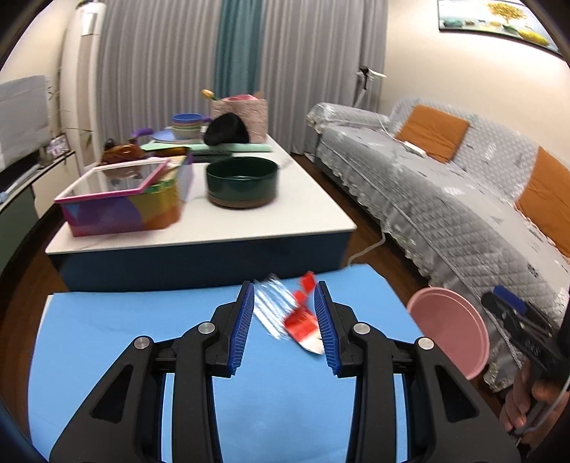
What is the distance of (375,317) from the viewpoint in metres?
0.330

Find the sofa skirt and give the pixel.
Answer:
(499, 249)

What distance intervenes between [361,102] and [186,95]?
5.675 ft

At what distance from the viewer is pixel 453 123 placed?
3.277 feet

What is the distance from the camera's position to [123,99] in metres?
1.331

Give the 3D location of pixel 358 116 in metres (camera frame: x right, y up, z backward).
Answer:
(0.602, 0.948, -1.555)

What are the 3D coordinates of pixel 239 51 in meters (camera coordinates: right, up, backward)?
(-0.397, 1.574, -1.392)

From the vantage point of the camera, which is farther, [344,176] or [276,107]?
[276,107]

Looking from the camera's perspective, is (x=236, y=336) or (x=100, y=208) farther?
(x=100, y=208)

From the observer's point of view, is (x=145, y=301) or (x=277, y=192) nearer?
(x=145, y=301)

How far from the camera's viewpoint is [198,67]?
142.1cm

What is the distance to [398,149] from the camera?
3.610 feet

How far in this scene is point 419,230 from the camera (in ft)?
2.547

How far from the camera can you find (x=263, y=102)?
72.9 centimetres

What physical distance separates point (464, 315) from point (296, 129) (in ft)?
6.858

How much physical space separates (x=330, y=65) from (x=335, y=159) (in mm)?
1204

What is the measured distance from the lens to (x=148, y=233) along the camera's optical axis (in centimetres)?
29.9

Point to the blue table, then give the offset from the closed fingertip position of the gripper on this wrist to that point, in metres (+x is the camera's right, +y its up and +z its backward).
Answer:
(124, 321), offset (-0.263, -0.111, -0.135)

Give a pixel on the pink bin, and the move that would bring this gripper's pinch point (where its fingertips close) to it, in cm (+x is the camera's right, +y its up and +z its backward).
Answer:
(449, 331), offset (44.2, -23.3, -29.1)

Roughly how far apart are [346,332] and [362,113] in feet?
6.331
